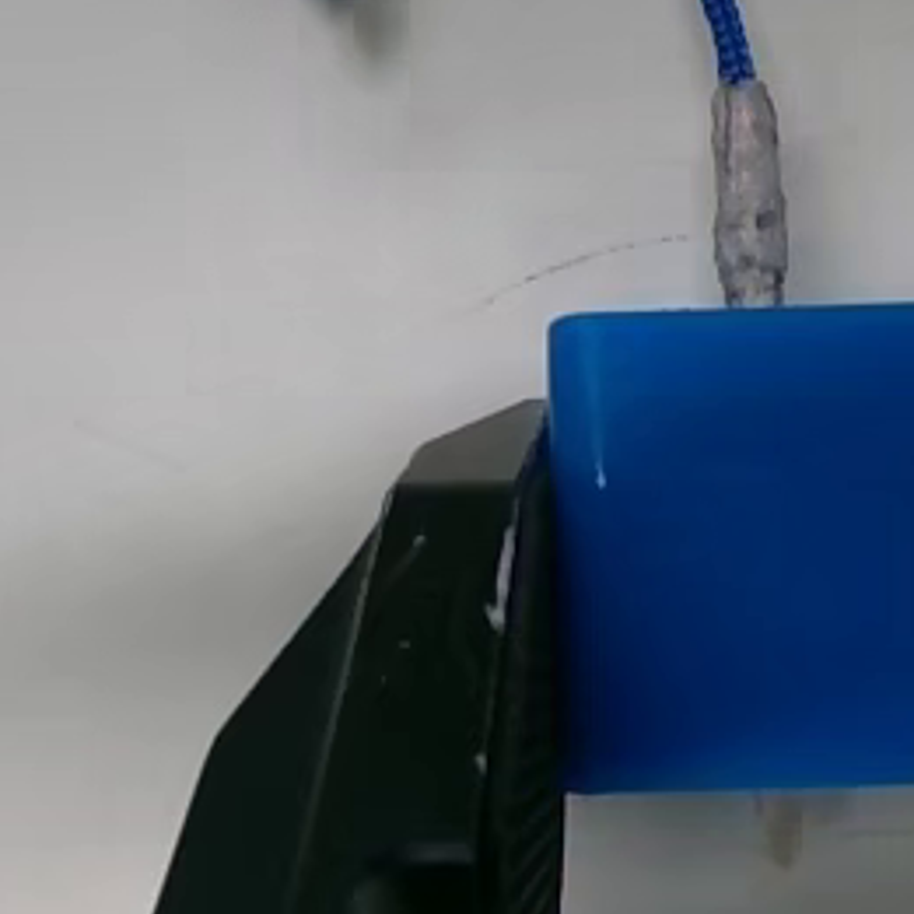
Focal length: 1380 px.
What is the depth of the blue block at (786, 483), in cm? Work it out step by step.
Physical size ≈ 2.8 cm
Endpoints: (779, 309), (800, 785)
Size in the image = √((800 − 779)² + (785 − 309)²) = 476 px
Depth = focal length × physical size ÷ size in the image = 1380 × 2.8 ÷ 476 = 8.1 cm
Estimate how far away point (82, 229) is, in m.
0.111
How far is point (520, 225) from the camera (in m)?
0.112
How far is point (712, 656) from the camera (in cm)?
8.1
